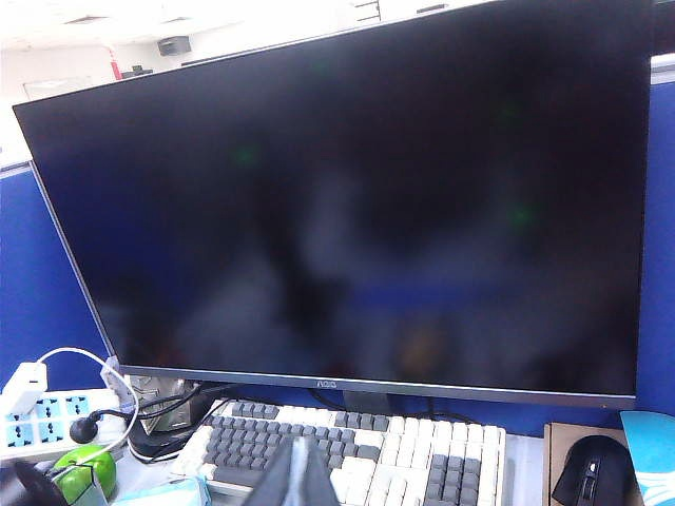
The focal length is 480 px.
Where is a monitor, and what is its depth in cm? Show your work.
Pixel: (348, 211)
Edge pixels: (46, 192), (642, 200)
Size in pixels = √((642 − 46)² + (200 − 192)²) = 596 px
True size ≈ 59.0 cm
Distance = focal length × true size / size in pixels = 480 × 59.0 / 596 = 47.5 cm
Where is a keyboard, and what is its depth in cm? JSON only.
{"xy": [359, 454], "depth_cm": 61.4}
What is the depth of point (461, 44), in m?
0.358
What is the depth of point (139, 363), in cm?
63.7
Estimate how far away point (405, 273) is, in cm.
46.4
